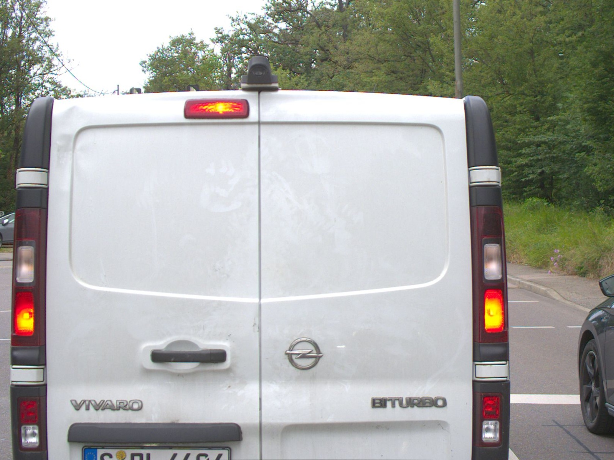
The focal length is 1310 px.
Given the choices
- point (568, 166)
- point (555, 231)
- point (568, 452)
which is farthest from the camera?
point (568, 166)

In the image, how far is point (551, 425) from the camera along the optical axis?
920 cm

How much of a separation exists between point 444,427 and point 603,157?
3439 centimetres

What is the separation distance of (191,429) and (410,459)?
80cm

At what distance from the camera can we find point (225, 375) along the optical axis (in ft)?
14.7

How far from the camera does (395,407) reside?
466 cm

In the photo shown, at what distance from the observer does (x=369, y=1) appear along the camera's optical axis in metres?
77.7

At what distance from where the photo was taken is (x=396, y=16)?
65.7 metres

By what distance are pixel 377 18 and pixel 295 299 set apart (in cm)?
7574

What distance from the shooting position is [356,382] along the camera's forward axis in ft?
15.2

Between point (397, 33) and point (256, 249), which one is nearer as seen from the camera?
point (256, 249)

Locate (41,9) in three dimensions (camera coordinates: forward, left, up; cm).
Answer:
(6580, 1330, 1095)

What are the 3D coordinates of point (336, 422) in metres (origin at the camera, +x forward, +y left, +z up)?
(4.63, -0.10, -0.67)

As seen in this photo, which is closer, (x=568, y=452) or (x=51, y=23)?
(x=568, y=452)

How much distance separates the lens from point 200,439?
4.61m

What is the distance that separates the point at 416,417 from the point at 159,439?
2.95 ft

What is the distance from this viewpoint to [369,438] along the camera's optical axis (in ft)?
15.1

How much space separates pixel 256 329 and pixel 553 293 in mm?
17486

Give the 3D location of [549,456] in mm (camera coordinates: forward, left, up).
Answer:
(8011, -1478, -1371)

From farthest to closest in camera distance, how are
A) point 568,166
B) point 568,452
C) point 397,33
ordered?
point 397,33
point 568,166
point 568,452

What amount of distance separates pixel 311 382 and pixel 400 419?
34cm

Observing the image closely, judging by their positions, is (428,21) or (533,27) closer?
(533,27)

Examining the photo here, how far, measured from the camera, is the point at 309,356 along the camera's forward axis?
461 centimetres
